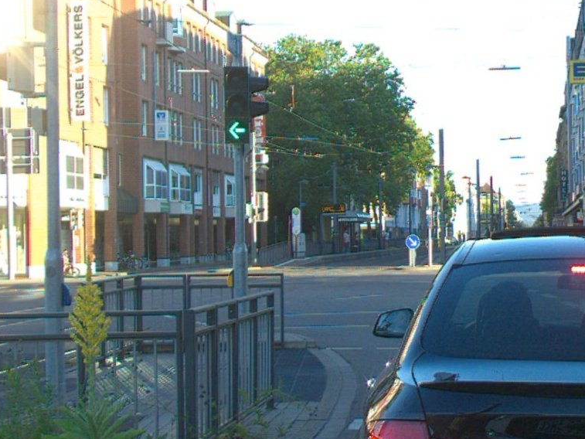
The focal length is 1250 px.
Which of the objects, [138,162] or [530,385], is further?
[138,162]

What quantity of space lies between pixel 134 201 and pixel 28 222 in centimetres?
907

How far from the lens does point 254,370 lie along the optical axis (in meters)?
9.74

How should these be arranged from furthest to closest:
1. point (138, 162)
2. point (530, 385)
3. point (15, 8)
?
point (138, 162), point (15, 8), point (530, 385)

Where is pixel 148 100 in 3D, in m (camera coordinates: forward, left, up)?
(79.10, 8.70, 6.99)

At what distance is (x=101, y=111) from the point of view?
70.5 metres

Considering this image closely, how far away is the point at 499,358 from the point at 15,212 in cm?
6670

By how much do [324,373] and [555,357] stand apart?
9705mm

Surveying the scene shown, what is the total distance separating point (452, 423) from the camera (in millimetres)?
3334

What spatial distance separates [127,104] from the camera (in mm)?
77364

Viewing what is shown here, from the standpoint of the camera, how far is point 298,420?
963cm

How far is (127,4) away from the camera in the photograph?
254 ft

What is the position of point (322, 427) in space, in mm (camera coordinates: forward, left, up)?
(9365, -226, -1481)

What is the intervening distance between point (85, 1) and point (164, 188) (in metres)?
15.0

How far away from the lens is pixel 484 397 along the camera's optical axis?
344cm

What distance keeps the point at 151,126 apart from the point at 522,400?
76.7 meters

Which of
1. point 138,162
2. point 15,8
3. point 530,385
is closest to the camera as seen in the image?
point 530,385

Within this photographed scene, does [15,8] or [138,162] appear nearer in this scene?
[15,8]

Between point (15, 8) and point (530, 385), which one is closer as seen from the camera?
point (530, 385)

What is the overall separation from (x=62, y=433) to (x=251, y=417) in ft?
10.1

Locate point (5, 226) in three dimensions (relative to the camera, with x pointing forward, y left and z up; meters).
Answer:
(68.99, 14.97, -0.34)

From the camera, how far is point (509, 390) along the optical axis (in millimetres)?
3408

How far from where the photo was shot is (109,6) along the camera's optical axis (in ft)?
237
